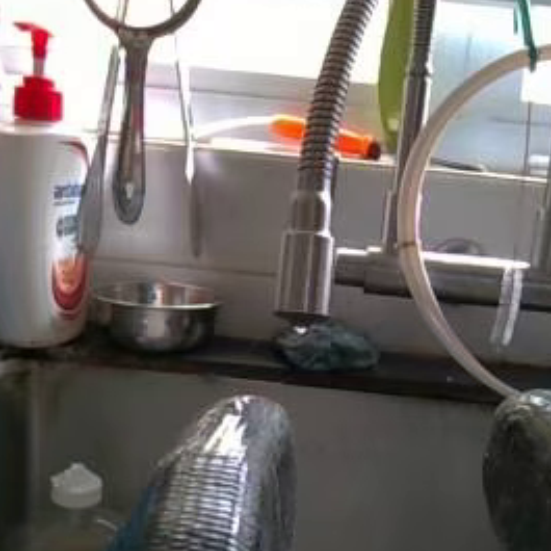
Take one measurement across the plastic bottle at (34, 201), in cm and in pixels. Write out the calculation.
True size ≈ 19.4 cm
Endpoints: (32, 346), (37, 26)
Size in pixels = √((37 − 32)² + (346 − 26)²) = 320 px
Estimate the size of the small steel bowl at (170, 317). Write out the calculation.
True size ≈ 8.4 cm
Endpoints: (92, 317), (215, 317)
Size in pixels = 215 − 92 = 123 px
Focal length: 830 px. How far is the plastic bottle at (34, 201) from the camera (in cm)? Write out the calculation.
Depth = focal length × true size ÷ size in pixels = 830 × 19.4 ÷ 320 = 50.3 cm
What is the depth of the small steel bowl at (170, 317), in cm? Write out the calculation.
Depth = focal length × true size ÷ size in pixels = 830 × 8.4 ÷ 123 = 56.7 cm
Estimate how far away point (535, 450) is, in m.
0.09
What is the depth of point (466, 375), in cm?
53.9
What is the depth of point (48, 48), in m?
0.51
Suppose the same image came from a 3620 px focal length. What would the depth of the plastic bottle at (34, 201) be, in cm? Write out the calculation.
Depth = focal length × true size ÷ size in pixels = 3620 × 19.4 ÷ 320 = 219.5 cm
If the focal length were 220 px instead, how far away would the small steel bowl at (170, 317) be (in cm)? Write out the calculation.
Depth = focal length × true size ÷ size in pixels = 220 × 8.4 ÷ 123 = 15.0 cm
